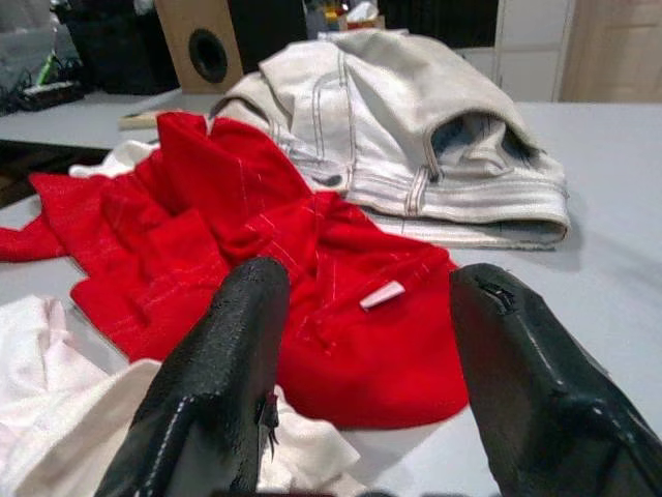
How far is the spot at (215, 61) to the spot at (146, 203) (cm)? -> 63.1 cm
Which has the lower depth value, the spot at (462, 458) or the spot at (180, 246)? -> the spot at (462, 458)
The spot at (114, 183) closer than the spot at (215, 61)? -> yes
What is the depth value of the spot at (335, 161) (cm)? -> 41.0 cm
